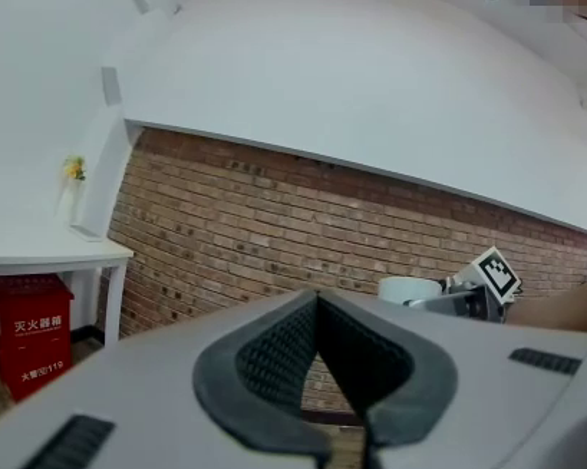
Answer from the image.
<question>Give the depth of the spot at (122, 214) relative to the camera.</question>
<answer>1.157 meters from the camera.</answer>
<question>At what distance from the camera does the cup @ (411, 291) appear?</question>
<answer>It's about 0.224 meters away.</answer>
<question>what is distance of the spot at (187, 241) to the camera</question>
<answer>It's roughly 1.129 meters from the lens.</answer>
